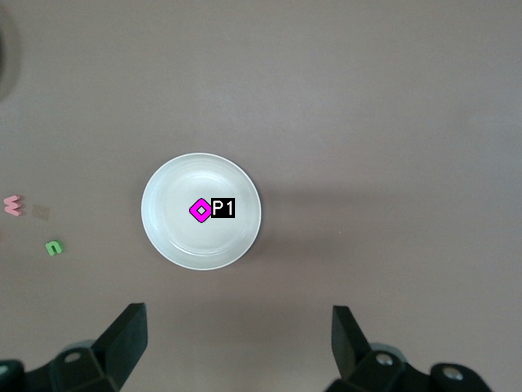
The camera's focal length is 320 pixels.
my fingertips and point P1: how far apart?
39.4 centimeters.

